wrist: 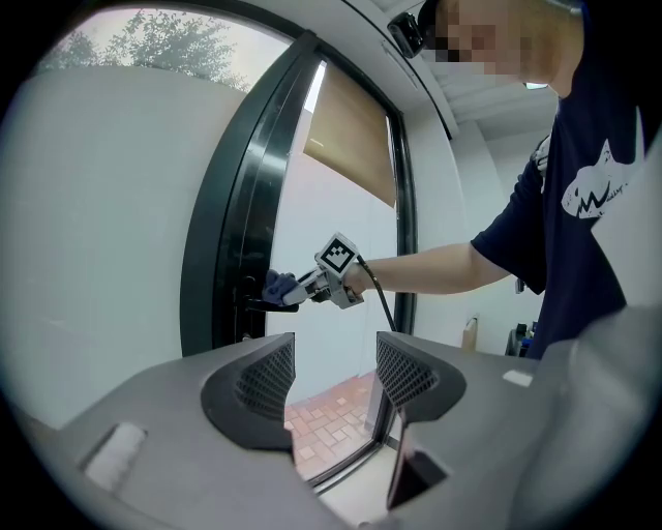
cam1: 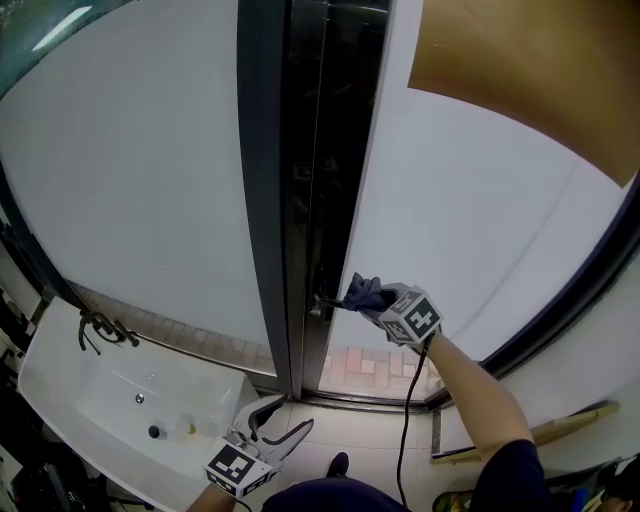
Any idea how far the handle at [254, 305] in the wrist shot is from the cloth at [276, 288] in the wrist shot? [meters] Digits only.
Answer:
0.063
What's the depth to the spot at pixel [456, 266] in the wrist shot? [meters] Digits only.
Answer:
0.256
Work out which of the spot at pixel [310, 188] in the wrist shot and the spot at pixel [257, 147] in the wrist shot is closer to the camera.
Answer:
spot at pixel [257, 147] in the wrist shot
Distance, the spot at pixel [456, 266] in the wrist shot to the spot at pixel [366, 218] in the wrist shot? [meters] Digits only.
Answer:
0.466
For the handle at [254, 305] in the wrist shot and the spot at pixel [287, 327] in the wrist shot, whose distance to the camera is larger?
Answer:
spot at pixel [287, 327] in the wrist shot
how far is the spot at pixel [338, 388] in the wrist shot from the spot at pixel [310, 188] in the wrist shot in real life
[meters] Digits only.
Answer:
0.758
